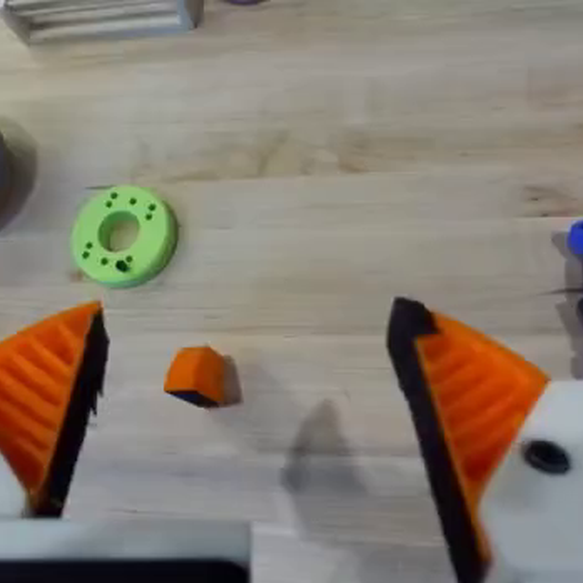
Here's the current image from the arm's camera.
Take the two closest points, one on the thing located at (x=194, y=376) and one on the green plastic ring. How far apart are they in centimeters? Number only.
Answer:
9.1
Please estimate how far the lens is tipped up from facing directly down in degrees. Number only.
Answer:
19
